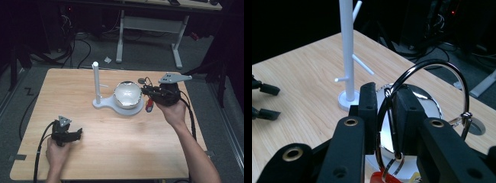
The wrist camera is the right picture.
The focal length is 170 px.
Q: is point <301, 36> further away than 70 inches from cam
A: no
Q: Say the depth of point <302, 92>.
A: In this image, the depth of point <302, 92> is roughly 16.7 inches.
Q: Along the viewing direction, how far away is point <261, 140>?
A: The depth of point <261, 140> is 13.0 inches.
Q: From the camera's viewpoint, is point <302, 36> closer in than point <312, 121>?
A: no
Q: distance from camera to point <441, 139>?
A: Point <441, 139> appears at a camera distance of 2.4 inches.
